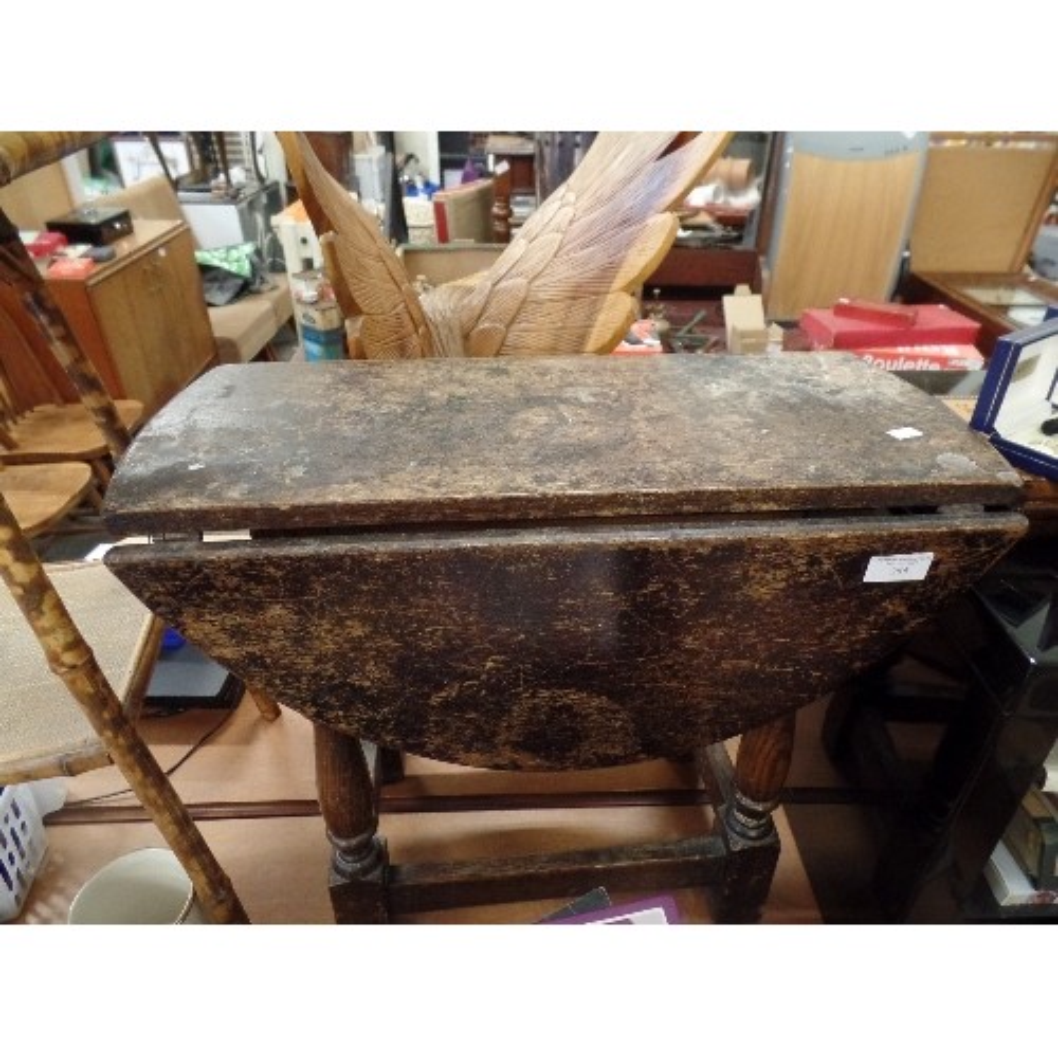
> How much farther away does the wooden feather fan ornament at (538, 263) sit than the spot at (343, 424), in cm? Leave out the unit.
20
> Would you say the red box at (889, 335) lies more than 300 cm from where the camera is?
No
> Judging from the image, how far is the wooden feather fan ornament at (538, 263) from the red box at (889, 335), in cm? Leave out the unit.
63
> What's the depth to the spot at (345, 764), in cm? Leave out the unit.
96
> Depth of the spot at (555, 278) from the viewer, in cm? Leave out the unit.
106
